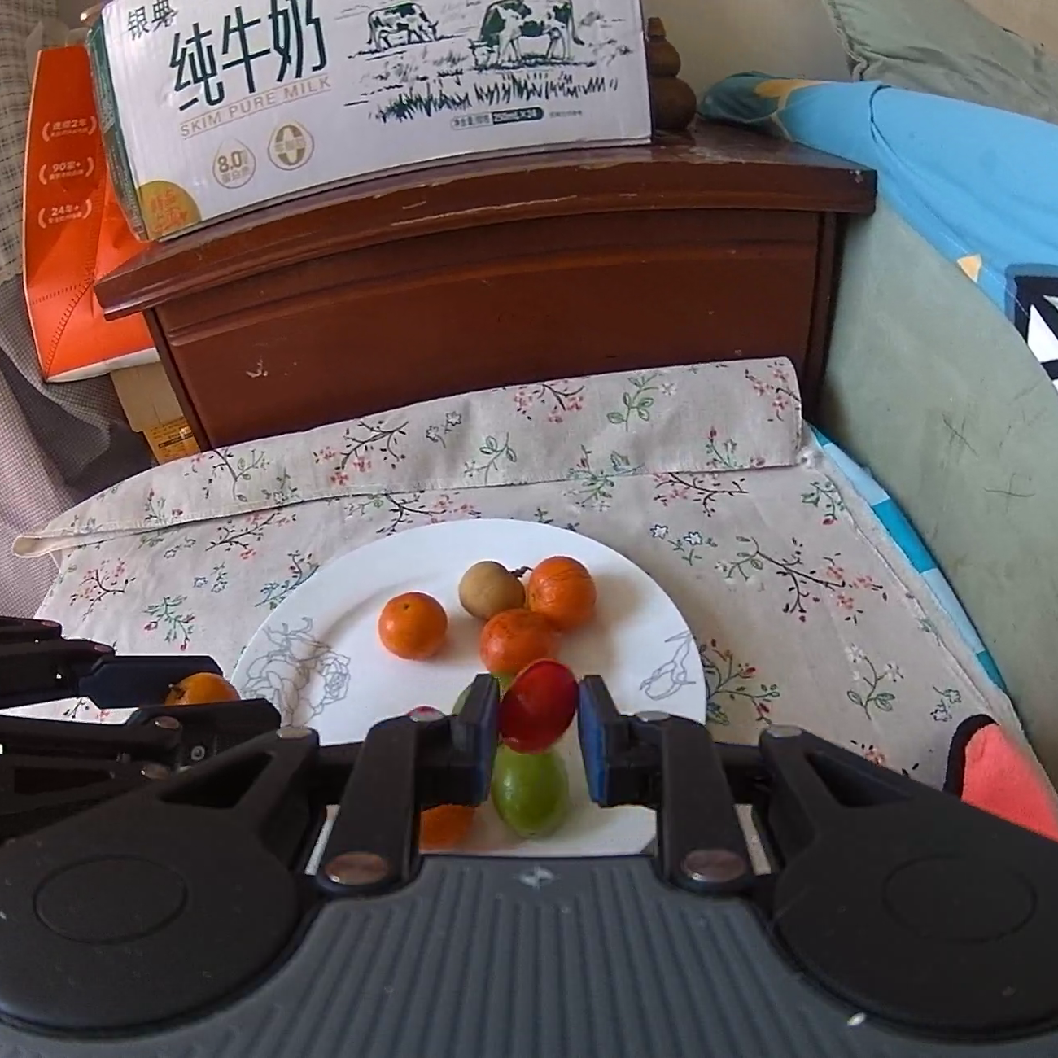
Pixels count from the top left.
Q: Find the true width of the cherry tomato.
1. 33 millimeters
2. 16 millimeters
A: 2
Q: From the image, estimate how long the cherry tomato really is.
1. 101 millimeters
2. 48 millimeters
3. 23 millimeters
4. 11 millimeters
A: 3
